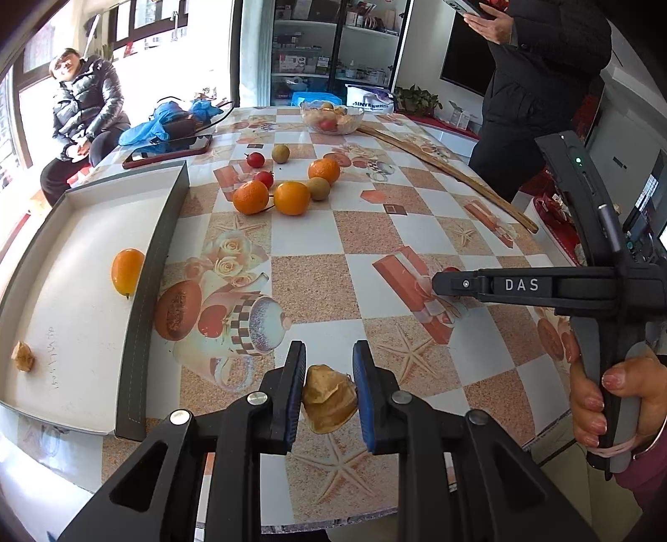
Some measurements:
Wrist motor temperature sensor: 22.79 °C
Give the depth of the surface at 276,265 relative to the camera. [cm] Round it. Number only.
Answer:
21
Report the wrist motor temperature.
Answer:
22.79 °C
How far back is the surface at 297,148 relative to the papery husked ground cherry at pixel 329,399, as seen by the camera? [cm] Round it. Number only.
Answer:
28
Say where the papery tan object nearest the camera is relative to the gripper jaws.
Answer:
It is between the two black gripper jaws.
Tell me how far into the scene the long wooden stick at pixel 451,169 sits, measured from the camera. [cm] Round it. Number only.
Answer:
39
How much greater is the camera distance to the phone at pixel 166,151 than to the orange kumquat at pixel 127,271? [cm] Round it. Number only.
Answer:
18
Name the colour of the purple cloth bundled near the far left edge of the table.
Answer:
Blue
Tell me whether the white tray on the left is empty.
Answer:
No, it isn't.
